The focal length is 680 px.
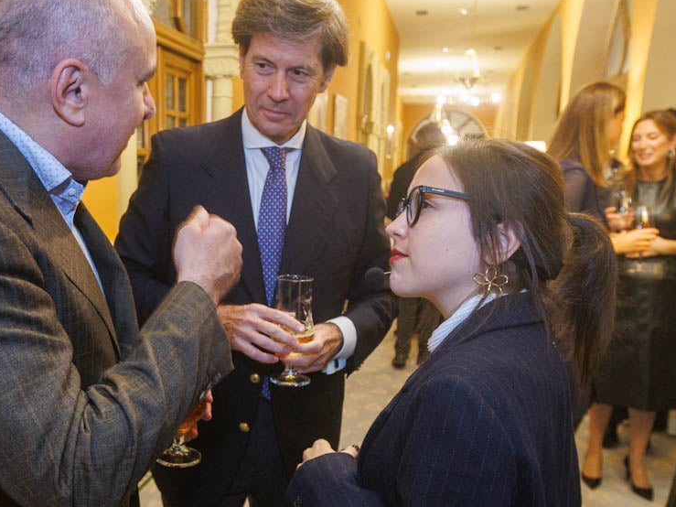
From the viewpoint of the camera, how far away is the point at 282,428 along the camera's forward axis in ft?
5.00

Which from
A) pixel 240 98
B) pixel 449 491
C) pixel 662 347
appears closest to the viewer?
pixel 449 491

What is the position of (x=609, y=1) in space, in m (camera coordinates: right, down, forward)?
(3.41, -3.21, 9.84)

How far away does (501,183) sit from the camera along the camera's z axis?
107cm

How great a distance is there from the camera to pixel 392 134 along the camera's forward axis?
15.1m

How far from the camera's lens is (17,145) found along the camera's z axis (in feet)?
2.84

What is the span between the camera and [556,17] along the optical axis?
13.5 metres

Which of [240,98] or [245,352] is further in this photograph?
[240,98]

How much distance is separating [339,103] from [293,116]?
5.77 metres

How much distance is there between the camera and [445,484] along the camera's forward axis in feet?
2.78

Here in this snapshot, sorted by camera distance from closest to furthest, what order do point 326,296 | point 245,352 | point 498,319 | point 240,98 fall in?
1. point 498,319
2. point 245,352
3. point 326,296
4. point 240,98

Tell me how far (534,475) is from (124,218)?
3.70 feet

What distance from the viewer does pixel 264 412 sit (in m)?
1.52

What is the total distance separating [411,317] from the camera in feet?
18.7

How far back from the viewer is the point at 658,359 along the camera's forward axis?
3.61 m

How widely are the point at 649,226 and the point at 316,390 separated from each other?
2.55 metres

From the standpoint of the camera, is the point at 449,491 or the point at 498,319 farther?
the point at 498,319

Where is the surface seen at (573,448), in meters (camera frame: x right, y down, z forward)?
(0.33, 0.29, 1.04)

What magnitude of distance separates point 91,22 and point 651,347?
3379 mm

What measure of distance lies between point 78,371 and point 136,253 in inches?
29.5

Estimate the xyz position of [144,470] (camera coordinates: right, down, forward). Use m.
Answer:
(-0.24, 0.27, 0.80)

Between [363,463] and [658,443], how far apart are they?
398 cm

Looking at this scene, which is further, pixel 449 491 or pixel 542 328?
pixel 542 328
